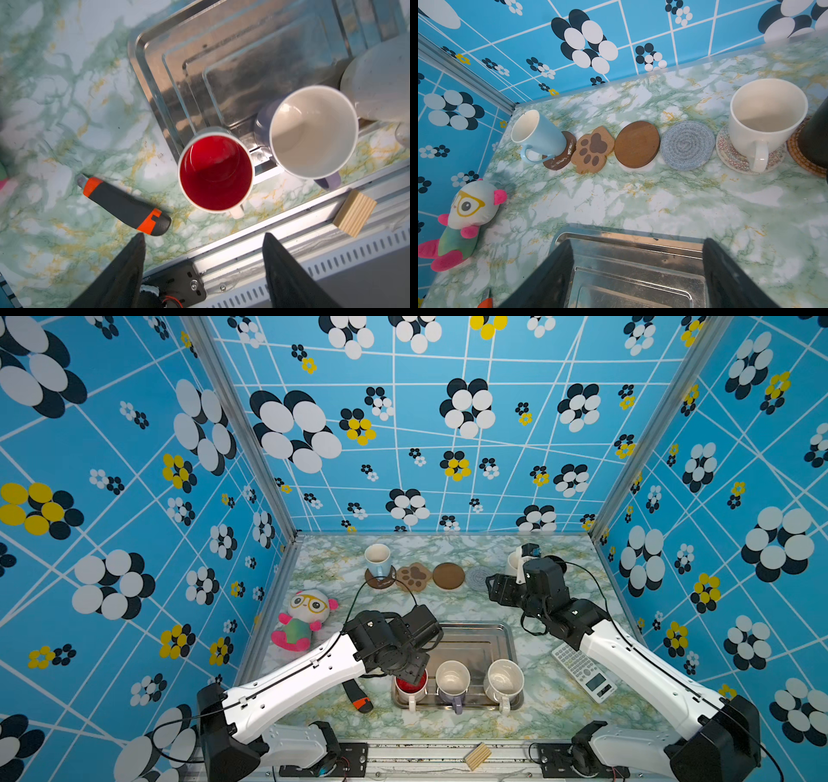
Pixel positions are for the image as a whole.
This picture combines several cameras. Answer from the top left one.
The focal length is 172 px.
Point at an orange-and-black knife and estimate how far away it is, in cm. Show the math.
Pixel: (127, 207)
Endpoints: (77, 183), (167, 229)
Size in the image = √((167 - 77)² + (229 - 183)²) = 101 px
Physical size ≈ 16.6 cm
Depth = focal length × physical size / size in the image = 172 × 16.6 / 101 = 28.3 cm
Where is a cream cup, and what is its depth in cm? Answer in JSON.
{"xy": [382, 87], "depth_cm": 18.0}
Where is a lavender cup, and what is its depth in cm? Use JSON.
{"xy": [313, 132], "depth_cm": 22.8}
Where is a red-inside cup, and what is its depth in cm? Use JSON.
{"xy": [216, 173], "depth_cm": 26.8}
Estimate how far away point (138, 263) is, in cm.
8.6
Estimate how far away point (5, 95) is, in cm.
27.6
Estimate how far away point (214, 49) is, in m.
0.25
